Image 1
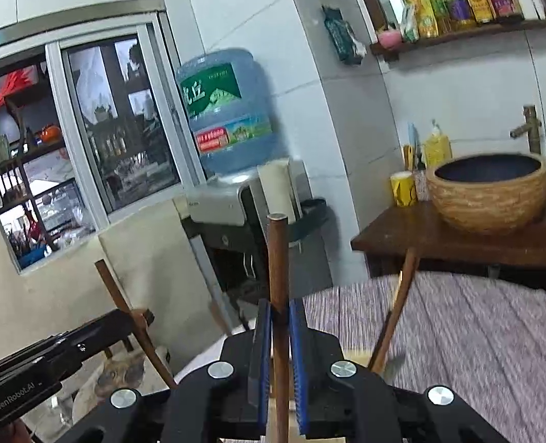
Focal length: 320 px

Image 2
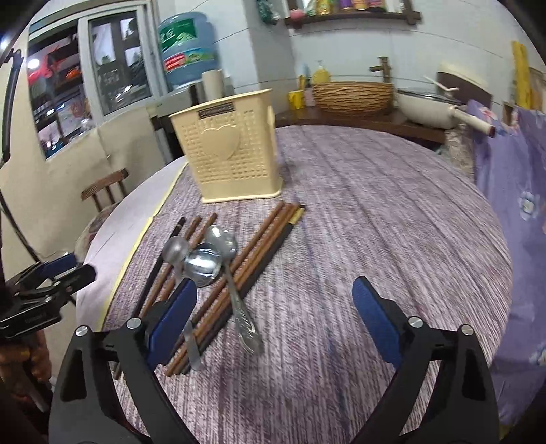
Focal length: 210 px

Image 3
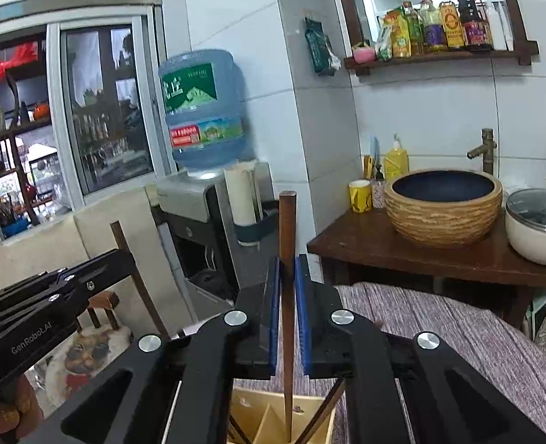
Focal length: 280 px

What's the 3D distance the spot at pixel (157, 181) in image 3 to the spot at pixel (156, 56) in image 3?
50.9 cm
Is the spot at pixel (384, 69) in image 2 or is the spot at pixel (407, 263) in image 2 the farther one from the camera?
I think the spot at pixel (384, 69) in image 2.
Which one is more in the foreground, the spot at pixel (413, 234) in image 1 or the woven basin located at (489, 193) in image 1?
The woven basin located at (489, 193) in image 1 is in front.
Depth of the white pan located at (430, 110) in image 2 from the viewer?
48.1 cm from the camera.
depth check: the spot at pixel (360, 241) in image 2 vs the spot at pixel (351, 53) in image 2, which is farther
The spot at pixel (351, 53) in image 2 is further away.
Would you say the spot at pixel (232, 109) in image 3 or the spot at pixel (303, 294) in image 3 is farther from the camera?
I'd go with the spot at pixel (232, 109) in image 3.
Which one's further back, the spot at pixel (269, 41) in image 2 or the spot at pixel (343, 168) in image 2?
The spot at pixel (269, 41) in image 2, it's more distant.
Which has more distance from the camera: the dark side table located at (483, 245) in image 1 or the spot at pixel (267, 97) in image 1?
The more distant is the spot at pixel (267, 97) in image 1.
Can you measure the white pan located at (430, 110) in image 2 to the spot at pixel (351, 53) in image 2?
It comes to 64.0 cm.
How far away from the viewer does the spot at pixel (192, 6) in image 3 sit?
About 88.5 cm from the camera.
